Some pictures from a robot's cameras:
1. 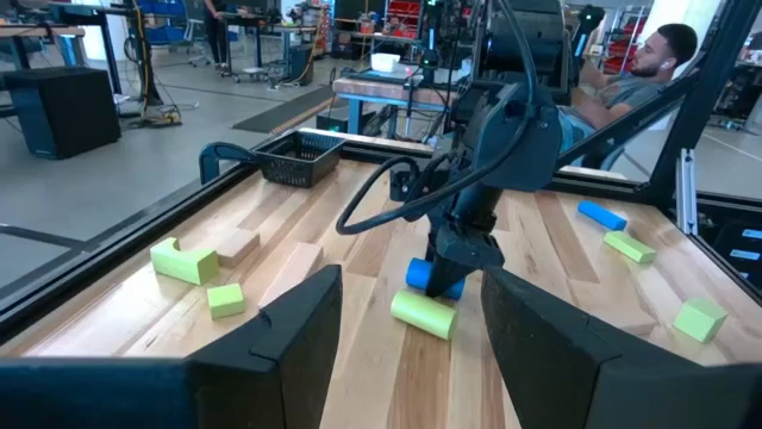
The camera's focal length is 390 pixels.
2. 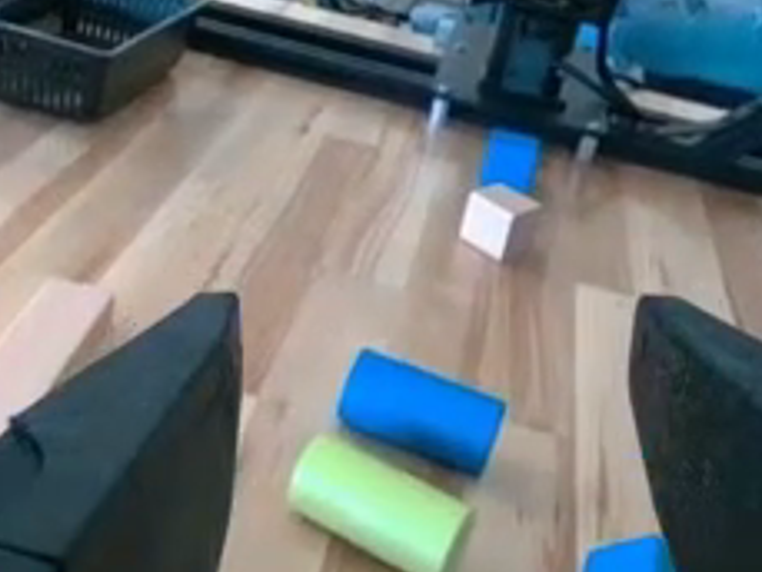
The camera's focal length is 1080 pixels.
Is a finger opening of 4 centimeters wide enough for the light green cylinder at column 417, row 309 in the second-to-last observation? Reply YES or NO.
YES
